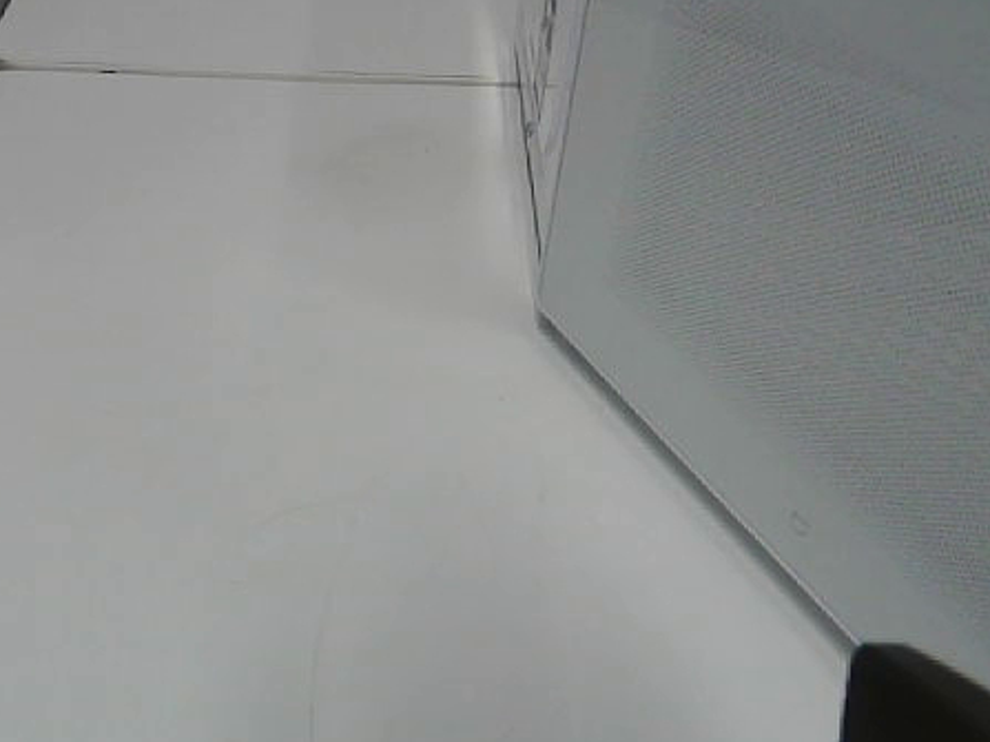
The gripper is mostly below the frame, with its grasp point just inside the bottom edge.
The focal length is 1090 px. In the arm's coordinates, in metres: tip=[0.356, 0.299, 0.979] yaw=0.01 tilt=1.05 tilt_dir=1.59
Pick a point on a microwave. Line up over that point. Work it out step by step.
Microwave: pixel (836, 289)
Going straight down, the gripper lands: below the picture
Offset right in the picture ≈ 0.149 m
Offset up in the picture ≈ 0.215 m
Picture right, in the arm's axes = (cos(yaw), sin(yaw)) = (cos(0.01), sin(0.01)) = (1.000, 0.010)
Picture up, in the arm's axes = (-sin(yaw), cos(yaw)) = (-0.010, 1.000)
Move = offset right × picture right + offset up × picture up = 0.149 × (1.000, 0.010) + 0.215 × (-0.010, 1.000) = (0.147, 0.216) m
Target = tip + move = (0.356, 0.299) + (0.147, 0.216) = (0.503, 0.515) m
Length of the move = √(0.147² + 0.216²) = 0.261 m
Lined up before moving (within 0.02 m)? 0.261 ≥ 0.02, so no
